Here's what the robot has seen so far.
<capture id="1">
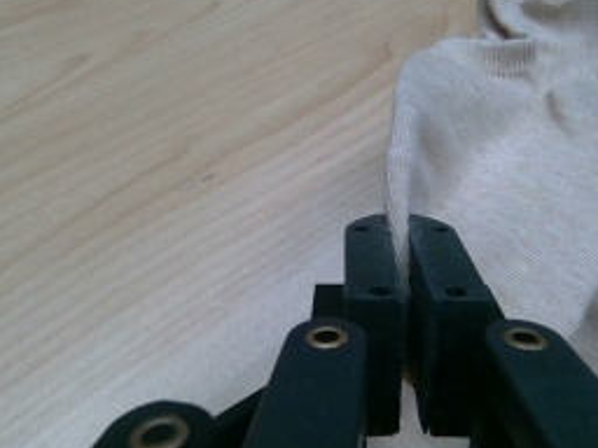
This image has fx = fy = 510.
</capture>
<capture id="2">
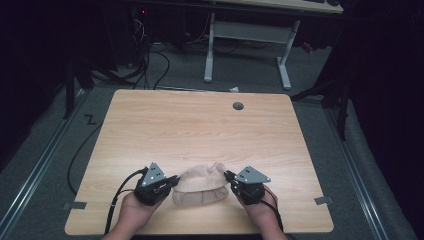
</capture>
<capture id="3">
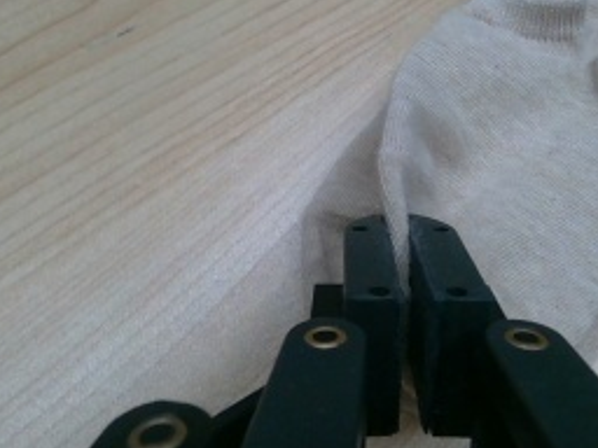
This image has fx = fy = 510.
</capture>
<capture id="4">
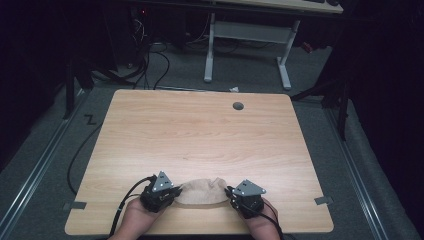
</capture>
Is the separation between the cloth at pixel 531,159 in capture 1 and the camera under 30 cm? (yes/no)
yes
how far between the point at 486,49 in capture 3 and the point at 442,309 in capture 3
11.6 cm
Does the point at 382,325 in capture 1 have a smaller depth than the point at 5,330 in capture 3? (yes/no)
yes
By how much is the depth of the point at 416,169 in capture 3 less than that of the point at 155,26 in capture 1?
17.4 cm
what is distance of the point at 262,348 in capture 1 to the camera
17.8 cm
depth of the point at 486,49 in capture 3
15.9 cm
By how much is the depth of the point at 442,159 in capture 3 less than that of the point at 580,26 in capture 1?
3.5 cm
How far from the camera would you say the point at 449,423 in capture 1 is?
7.8 cm
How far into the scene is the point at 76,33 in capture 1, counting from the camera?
29.5 cm
